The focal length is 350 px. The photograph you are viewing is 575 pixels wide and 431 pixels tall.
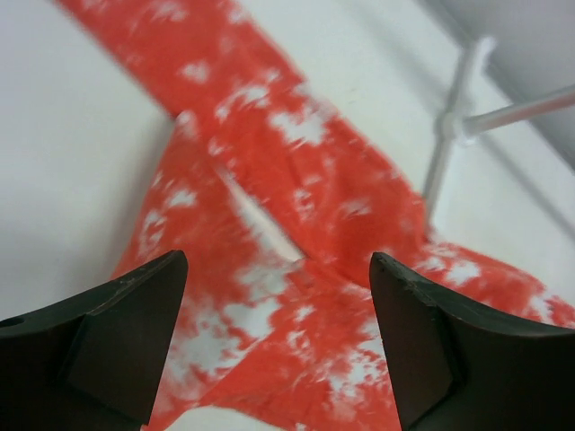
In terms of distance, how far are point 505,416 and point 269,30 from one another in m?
0.421

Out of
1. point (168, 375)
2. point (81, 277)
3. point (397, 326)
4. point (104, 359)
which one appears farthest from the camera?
point (81, 277)

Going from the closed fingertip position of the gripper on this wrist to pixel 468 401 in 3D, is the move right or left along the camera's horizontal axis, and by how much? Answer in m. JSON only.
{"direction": "right", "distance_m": 0.043}

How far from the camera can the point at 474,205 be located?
1.720ft

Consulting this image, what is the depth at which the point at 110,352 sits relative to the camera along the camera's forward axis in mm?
89

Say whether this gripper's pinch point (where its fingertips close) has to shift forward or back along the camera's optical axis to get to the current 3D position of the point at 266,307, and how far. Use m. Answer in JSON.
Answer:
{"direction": "forward", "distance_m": 0.081}

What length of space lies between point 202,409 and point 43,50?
344 mm

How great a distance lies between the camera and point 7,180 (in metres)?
0.273

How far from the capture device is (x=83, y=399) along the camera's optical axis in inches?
3.03

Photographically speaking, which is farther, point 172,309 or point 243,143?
point 243,143

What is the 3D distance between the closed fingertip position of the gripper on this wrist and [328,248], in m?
0.257

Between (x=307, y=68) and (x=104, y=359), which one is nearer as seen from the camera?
(x=104, y=359)

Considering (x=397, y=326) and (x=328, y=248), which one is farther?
(x=328, y=248)

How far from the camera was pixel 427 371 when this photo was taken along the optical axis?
3.55 inches

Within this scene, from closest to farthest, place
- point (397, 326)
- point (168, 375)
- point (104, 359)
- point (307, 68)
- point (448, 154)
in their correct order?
point (104, 359), point (397, 326), point (168, 375), point (307, 68), point (448, 154)

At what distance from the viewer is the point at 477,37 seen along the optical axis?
0.566 meters

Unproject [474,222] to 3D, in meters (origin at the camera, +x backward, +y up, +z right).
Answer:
(-0.520, -0.003, 0.276)

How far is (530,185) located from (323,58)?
0.432 metres

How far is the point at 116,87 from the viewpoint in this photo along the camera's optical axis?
0.315m

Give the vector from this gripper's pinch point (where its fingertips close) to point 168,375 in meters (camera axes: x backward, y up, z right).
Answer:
(-0.078, -0.085, -0.073)

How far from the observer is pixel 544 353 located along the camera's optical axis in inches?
1.95

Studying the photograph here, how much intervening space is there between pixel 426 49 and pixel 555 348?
1.855ft

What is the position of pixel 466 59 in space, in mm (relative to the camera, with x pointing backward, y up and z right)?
(-553, 256, 282)

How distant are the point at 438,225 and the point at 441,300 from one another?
1.307 feet

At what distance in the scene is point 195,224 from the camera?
0.877 ft

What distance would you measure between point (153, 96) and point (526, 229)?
594 millimetres

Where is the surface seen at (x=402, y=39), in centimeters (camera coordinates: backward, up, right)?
(-49.5, 25.7, 16.0)
